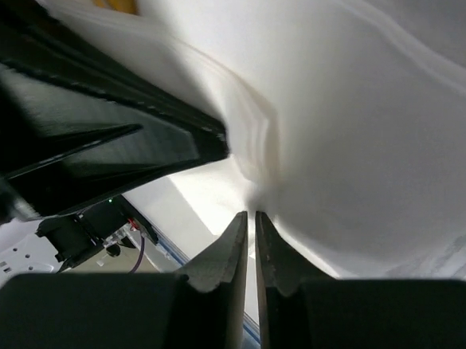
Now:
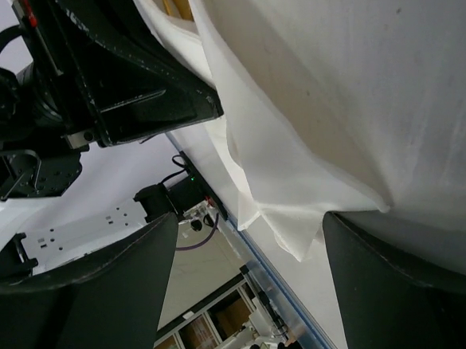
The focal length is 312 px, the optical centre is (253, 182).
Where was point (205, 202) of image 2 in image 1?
[128, 225]
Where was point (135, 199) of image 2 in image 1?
[38, 234]
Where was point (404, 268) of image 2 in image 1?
on the gripper
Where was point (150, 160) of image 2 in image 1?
hidden
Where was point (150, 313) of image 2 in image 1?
on the gripper
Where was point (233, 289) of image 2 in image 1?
hidden
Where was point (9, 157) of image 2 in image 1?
out of view
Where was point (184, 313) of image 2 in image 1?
hidden
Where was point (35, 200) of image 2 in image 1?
out of view
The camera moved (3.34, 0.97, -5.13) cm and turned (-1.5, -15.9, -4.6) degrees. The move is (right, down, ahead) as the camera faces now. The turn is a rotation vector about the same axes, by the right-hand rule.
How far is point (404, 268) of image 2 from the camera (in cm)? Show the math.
Same point in image 1: it moves with the camera, so can't triangulate
Estimated depth ≈ 8.2 cm
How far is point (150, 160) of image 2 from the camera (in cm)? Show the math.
Same point in image 1: hidden, so can't triangulate
Estimated depth ≈ 94.0 cm
